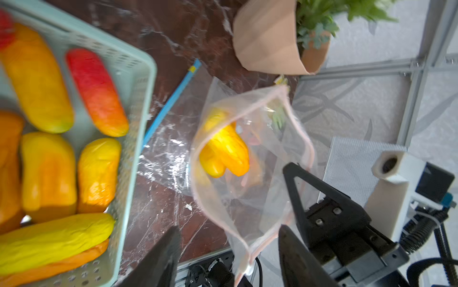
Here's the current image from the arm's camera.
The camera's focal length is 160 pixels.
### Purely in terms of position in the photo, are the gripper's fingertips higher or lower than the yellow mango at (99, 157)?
lower

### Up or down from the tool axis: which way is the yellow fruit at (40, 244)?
down

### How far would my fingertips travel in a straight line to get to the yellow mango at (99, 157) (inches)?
9 in

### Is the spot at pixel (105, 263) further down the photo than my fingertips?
yes

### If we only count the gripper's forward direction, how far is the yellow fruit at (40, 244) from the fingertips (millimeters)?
56 mm

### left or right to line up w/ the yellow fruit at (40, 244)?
left

